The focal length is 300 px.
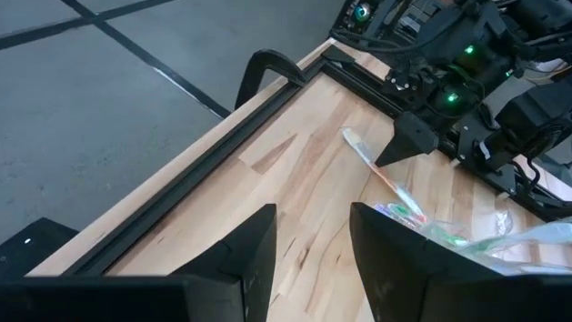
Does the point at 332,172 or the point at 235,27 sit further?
the point at 235,27

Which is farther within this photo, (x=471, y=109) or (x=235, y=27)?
(x=235, y=27)

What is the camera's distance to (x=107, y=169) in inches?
46.79

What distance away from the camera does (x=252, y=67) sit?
19.62 inches

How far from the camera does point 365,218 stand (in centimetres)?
9.0

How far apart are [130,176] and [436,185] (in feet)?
3.73

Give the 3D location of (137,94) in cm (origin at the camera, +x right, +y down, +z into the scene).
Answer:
(-73.2, -33.0, 145.9)

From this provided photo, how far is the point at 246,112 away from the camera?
422 mm

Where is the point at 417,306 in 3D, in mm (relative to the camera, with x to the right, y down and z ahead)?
(28, 31, 62)

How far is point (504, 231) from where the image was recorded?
0.48m

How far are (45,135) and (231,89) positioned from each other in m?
0.89

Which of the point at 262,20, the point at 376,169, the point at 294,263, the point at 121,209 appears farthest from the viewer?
the point at 262,20

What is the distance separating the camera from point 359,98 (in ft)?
1.87

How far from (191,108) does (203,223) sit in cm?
131.0

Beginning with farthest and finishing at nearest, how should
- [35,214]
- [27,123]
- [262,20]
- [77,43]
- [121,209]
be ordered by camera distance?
[262,20]
[77,43]
[27,123]
[35,214]
[121,209]

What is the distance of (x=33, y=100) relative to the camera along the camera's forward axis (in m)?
1.26

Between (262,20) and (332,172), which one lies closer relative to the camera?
(332,172)

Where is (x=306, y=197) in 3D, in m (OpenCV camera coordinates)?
(0.027, 0.048, 0.386)

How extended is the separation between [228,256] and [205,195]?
28.4cm

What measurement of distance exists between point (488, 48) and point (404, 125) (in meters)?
0.12

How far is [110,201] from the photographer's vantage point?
44.12 inches

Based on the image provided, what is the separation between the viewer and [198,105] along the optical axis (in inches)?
60.99

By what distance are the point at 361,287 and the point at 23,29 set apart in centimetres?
194.5
